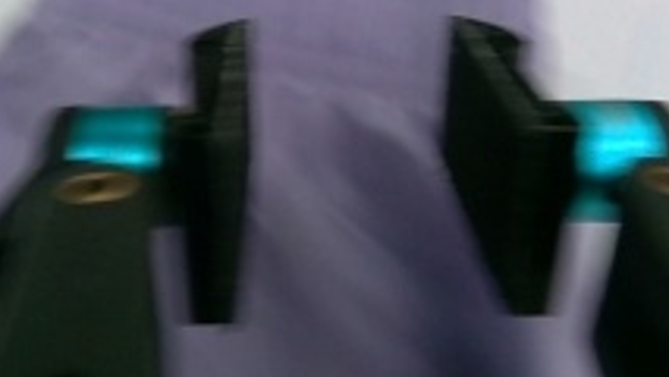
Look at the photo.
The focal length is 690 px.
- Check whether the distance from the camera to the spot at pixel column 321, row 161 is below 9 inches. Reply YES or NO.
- YES
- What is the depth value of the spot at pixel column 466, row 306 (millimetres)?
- 151 millimetres
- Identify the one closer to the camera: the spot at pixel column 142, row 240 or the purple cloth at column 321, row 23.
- the spot at pixel column 142, row 240
